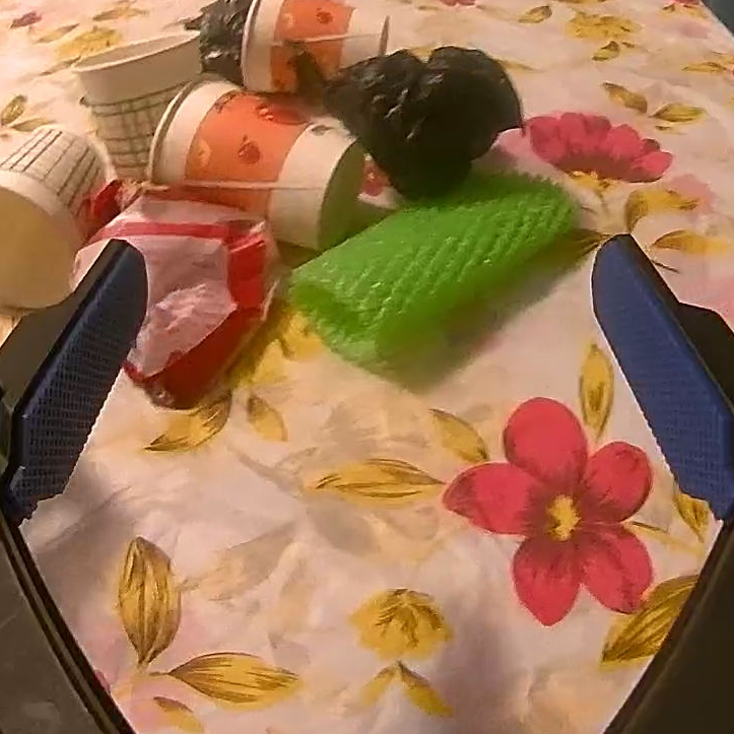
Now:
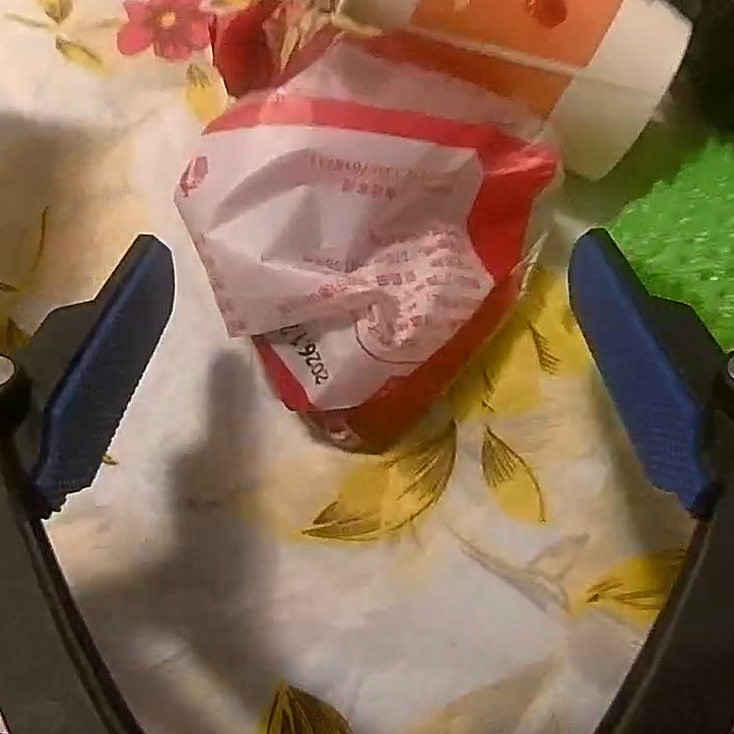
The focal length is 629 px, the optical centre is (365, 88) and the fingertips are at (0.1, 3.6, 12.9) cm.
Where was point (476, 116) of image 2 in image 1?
[219, 221]
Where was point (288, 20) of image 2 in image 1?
[124, 190]
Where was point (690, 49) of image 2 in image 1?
[353, 153]
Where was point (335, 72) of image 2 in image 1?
[138, 211]
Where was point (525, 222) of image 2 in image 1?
[262, 276]
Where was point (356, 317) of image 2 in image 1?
[148, 321]
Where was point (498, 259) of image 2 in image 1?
[248, 298]
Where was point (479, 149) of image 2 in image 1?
[224, 239]
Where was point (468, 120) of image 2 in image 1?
[213, 223]
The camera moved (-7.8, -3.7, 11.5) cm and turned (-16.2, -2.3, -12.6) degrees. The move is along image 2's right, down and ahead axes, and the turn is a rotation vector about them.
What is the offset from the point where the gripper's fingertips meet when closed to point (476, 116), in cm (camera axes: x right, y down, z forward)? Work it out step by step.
In image 1: (219, 221)
Lens distortion: small
With the camera's turn undone = (219, 221) rotated by (16.2, 2.3, 12.6) degrees = (241, 11)
Parallax in x = 241 - 476 = -235 px
Pixels from centre = 241 - 365 = -124 px
Depth = (focal length · move right - pixels from centre · move ahead) / parallax = (629 · (-7.8) - (-124) · 11.5) / (-235) = (-4906.2 - (-1426)) / (-235) = -3480.2 / (-235) = 14.8 cm
Right of the camera = (x - centre x) · depth / focal length = (476 - 365) · 14.8 / 629 = 2.6 cm
Down from the camera = (y - centre y) · depth / focal length = (116 - 88) · 14.8 / 629 = 0.7 cm
Offset = (right, down, depth) - fingertips = (2.6, 0.7, 14.8) - (0.1, 3.6, 12.9) = (2.5, -2.9, 1.9) cm
If I closed now, would that point be between the fingertips? no
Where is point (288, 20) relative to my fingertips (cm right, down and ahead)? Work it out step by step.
In image 1: (124, 190)
Lens distortion: too large to triangulate
Depth ≈ 15.4 cm
Right of the camera = (x - centre x) · depth / focal length = (288 - 365) · 15.4 / 629 = -1.9 cm
Down from the camera = (y - centre y) · depth / focal length = (20 - 88) · 15.4 / 629 = -1.7 cm
Offset = (right, down, depth) - fingertips = (-1.9, -1.7, 15.4) - (0.1, 3.6, 12.9) = (-2.0, -5.3, 2.5) cm
If I closed now, would that point be between the fingertips? no
